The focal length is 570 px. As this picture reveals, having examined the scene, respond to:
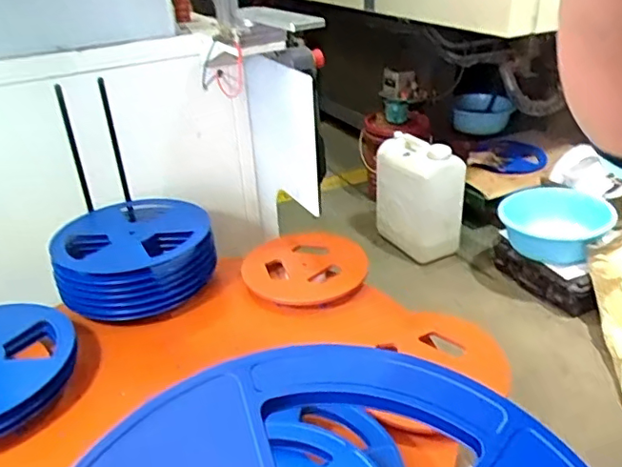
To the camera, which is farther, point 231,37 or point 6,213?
point 6,213

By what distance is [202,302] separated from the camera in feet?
3.827

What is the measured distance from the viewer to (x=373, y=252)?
2.056 meters

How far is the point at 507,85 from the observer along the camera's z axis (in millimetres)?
2352

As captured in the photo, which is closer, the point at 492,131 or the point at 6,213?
the point at 6,213

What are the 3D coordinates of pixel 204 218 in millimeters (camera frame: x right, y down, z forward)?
(-229, -32, 1216)

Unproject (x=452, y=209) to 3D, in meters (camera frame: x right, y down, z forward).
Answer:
(0.506, -0.086, 2.022)

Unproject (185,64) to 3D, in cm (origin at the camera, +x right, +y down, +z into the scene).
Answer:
(-27.9, -37.4, 125.7)

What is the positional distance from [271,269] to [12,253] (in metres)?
0.558

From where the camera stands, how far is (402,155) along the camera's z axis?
2036 millimetres

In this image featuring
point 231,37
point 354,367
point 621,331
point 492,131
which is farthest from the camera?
point 492,131

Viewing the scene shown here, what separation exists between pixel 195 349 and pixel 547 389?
1.053 meters

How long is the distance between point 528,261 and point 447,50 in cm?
87.6

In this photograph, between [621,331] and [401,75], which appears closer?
[621,331]

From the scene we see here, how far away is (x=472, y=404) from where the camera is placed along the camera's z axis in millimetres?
324

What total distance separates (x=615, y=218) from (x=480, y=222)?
1.656 feet

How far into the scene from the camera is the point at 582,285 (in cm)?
172.0

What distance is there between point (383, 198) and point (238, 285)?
809 millimetres

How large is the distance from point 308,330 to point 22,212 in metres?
0.673

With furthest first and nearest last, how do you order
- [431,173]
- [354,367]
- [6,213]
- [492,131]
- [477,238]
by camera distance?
[492,131] → [477,238] → [431,173] → [6,213] → [354,367]

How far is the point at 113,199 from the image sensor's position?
52.60 inches

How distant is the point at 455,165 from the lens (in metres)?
1.933

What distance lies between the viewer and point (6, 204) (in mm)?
1212
